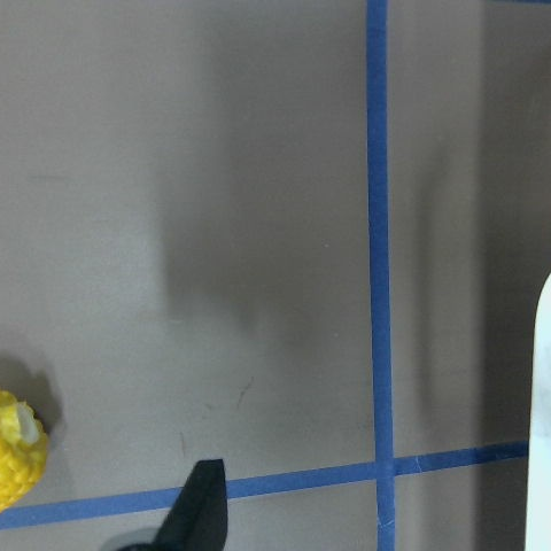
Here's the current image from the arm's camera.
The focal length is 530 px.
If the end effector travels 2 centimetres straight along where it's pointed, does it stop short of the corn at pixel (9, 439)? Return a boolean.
True
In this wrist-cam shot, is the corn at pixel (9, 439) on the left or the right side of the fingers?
Left.
